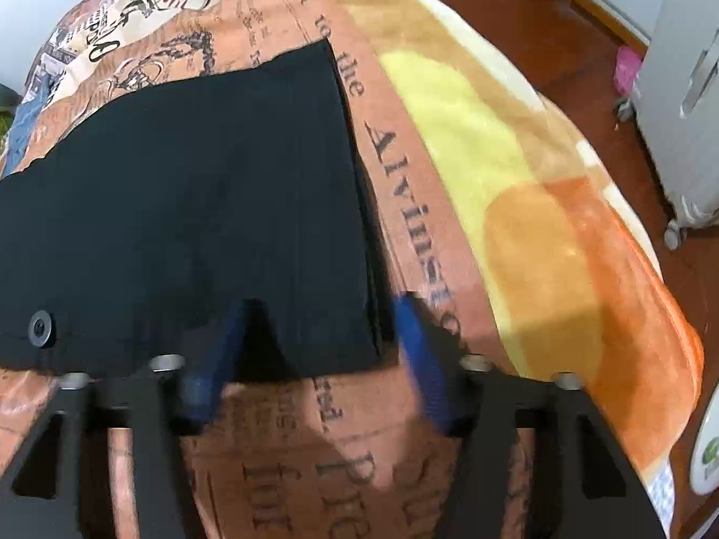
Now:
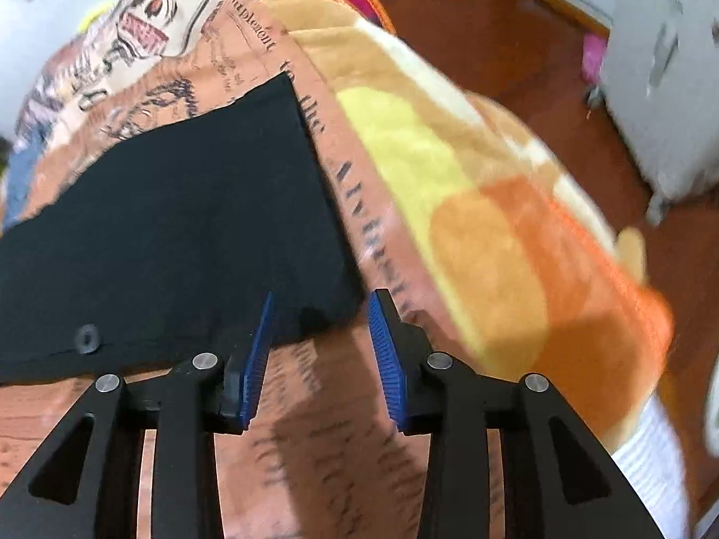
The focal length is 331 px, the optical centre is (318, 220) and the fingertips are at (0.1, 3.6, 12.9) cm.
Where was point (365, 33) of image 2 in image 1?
out of view
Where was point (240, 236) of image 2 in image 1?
[251, 210]
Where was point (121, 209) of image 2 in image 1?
[116, 166]
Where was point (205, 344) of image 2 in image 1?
[175, 344]
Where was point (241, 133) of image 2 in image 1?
[265, 97]
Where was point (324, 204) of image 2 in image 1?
[353, 186]
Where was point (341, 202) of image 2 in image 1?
[377, 180]
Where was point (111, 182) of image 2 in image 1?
[110, 138]
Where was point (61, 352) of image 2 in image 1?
[16, 337]
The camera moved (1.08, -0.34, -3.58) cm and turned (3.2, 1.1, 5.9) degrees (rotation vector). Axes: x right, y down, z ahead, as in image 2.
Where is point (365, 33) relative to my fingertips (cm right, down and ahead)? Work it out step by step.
In image 1: out of view, so can't triangulate
Estimated depth ≈ 23.8 cm
Right of the camera ≈ 3.9 cm
Down from the camera ≈ -15.3 cm
From the fingertips = (right, down, depth) − fingertips = (3.9, -15.3, 23.8) − (0.1, 3.6, 12.9) = (3.8, -18.9, 10.9) cm
If I closed now, would that point be between the fingertips? no
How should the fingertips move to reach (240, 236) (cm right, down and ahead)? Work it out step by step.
In image 1: (251, 210)
Lens distortion: small
Corrected for the turn = (251, 210) rotated by (-3.2, -1.1, -5.9) degrees = (245, 236)
Shift in x = 245 − 240 = 5 px, too small to triangulate
Estimated depth ≈ 18.5 cm
Right of the camera = (x − centre x) × depth ÷ focal length = (240 − 318) × 18.5 ÷ 331 = -4.4 cm
Down from the camera = (y − centre y) × depth ÷ focal length = (236 − 220) × 18.5 ÷ 331 = 0.9 cm
From the fingertips = (right, down, depth) − fingertips = (-4.4, 0.9, 18.5) − (0.1, 3.6, 12.9) = (-4.5, -2.7, 5.6) cm
If I closed now, would that point be between the fingertips? no
